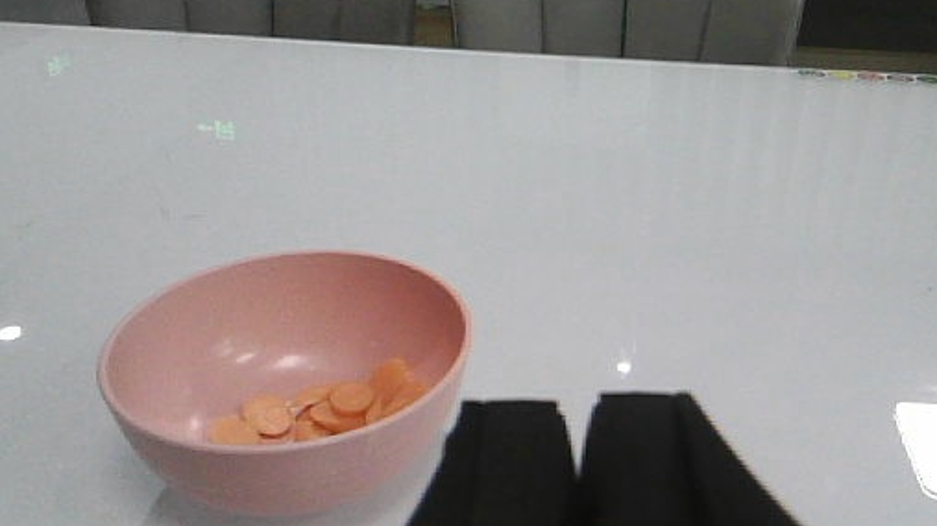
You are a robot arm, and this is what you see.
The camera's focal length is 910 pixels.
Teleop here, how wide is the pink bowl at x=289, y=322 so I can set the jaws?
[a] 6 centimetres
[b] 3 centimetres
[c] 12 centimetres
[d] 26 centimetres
[c] 12 centimetres
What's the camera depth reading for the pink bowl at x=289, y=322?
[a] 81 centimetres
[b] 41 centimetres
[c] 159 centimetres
[b] 41 centimetres
